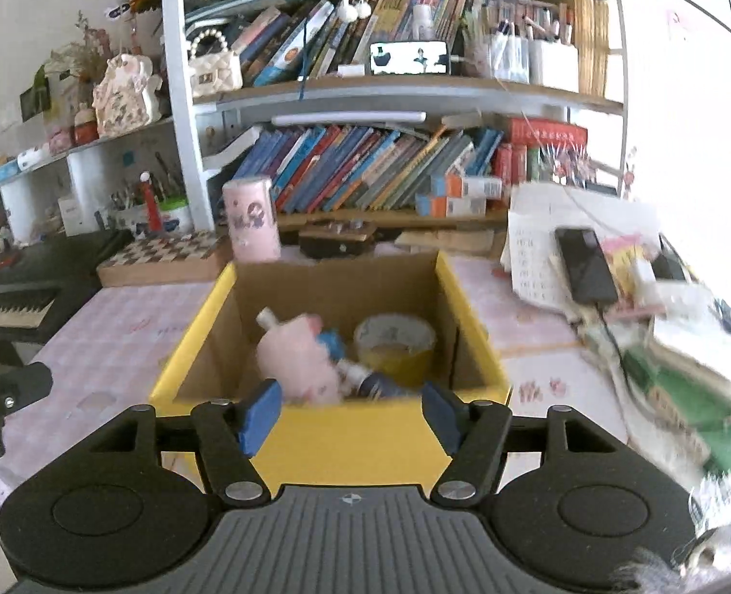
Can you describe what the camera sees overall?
A yellow box holding a soft-looking pink object, a roll of tape and a few other things sits in the middle of a cluttered desk. Behind it are shelves packed with books, and a black phone and piles of paper lie to the right. Part of a black and grey gripper shows along the bottom.
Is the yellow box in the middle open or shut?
Open at the top
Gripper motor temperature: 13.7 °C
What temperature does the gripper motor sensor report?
13.7 °C
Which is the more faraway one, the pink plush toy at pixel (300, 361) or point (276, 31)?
point (276, 31)
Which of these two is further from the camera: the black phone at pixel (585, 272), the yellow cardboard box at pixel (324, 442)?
the black phone
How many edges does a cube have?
A cube has twelve edges.
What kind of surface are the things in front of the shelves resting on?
They are on a desk or table with a pale checked covering.
